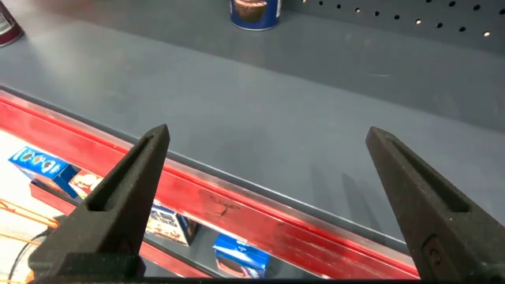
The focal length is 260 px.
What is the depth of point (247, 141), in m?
0.194
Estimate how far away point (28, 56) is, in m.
0.258
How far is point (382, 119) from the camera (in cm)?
20.8
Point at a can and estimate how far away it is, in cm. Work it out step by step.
Pixel: (255, 13)
Edges: (231, 15), (279, 15)
Span in pixels = 279 − 231 = 48 px
Real span ≈ 5.8 cm
Depth = focal length × real span / span in pixels = 260 × 5.8 / 48 = 31.4 cm
